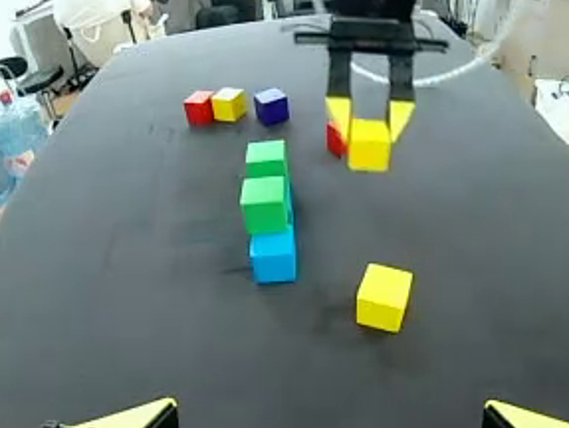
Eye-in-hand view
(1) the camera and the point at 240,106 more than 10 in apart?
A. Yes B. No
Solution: A. Yes
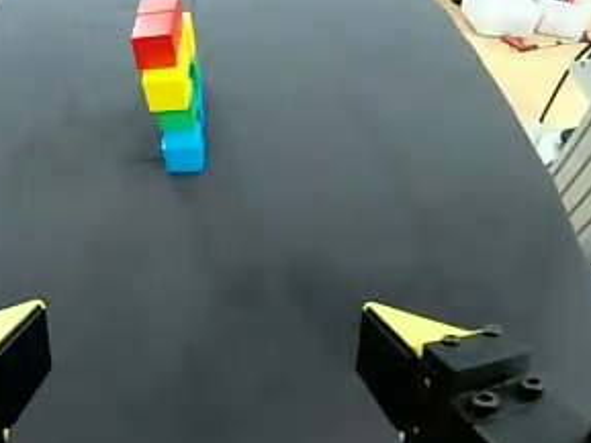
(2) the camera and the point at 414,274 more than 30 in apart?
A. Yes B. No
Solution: B. No
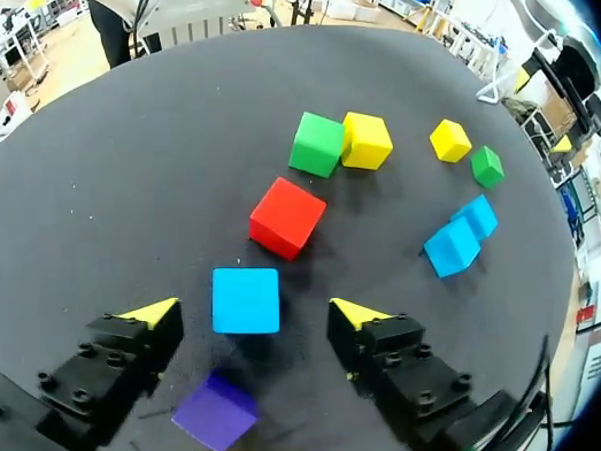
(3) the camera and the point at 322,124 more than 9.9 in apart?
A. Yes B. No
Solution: B. No
